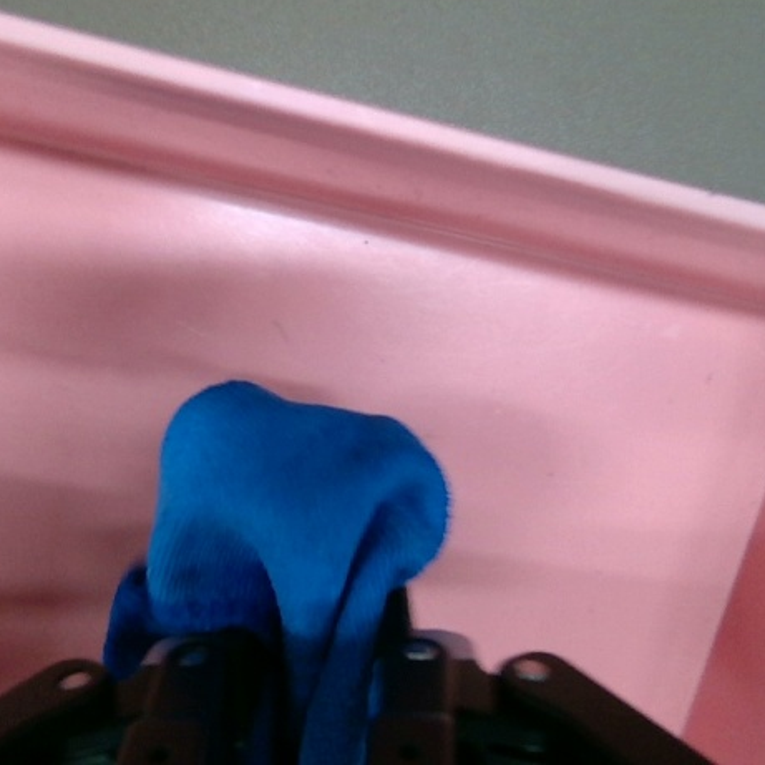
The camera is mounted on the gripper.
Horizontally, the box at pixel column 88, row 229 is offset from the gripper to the left.
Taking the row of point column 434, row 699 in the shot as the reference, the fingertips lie above it.
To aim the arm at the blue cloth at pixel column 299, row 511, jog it 0.3 centimeters to the left and 3.2 centimeters up.
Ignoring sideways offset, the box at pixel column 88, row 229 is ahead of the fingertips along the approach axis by 2.9 centimeters.
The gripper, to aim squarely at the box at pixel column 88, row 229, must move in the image up.
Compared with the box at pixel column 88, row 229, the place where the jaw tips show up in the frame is lower.
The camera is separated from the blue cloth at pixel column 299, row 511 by 13.9 centimeters.
